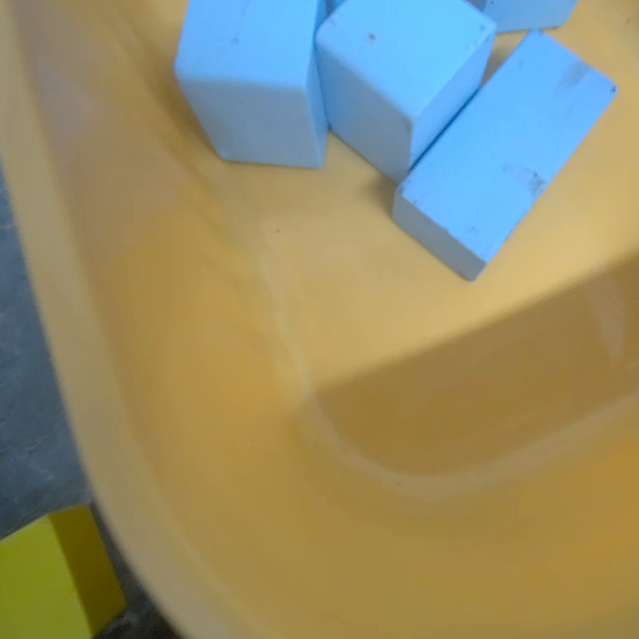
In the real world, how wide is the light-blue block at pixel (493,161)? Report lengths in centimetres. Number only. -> 2.8
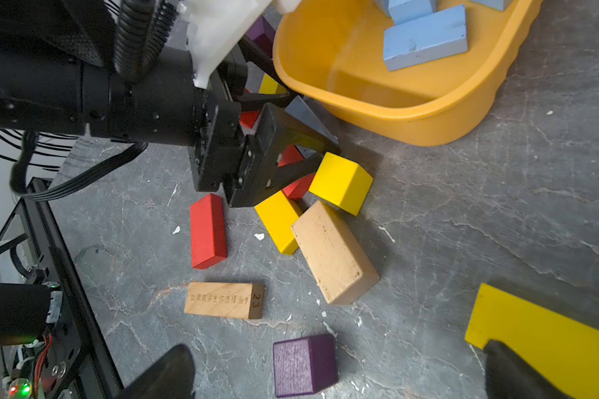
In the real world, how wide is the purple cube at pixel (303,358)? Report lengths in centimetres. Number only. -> 3.9
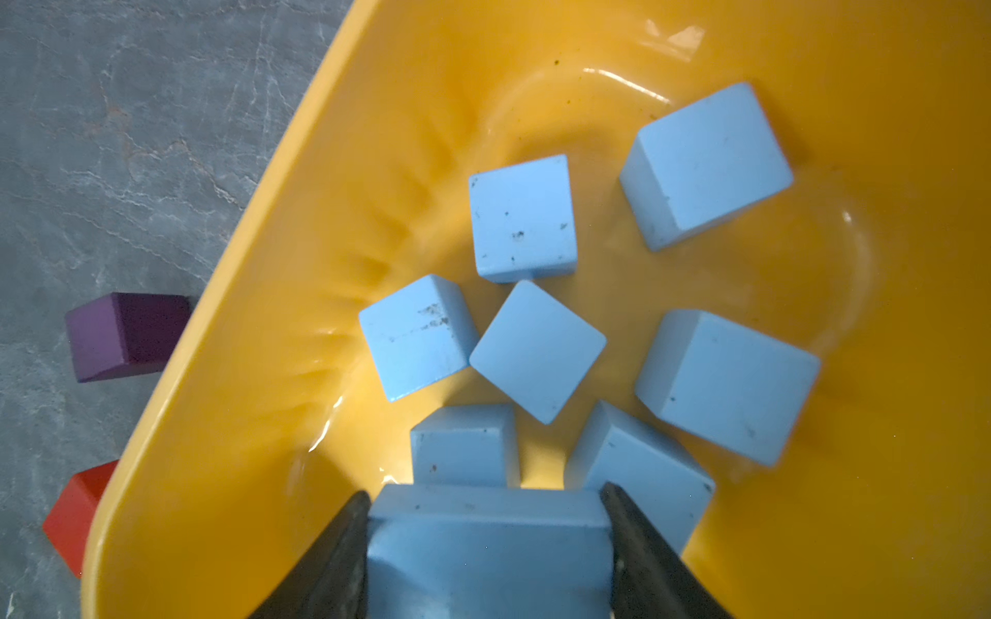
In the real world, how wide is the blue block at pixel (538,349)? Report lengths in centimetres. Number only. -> 3.0
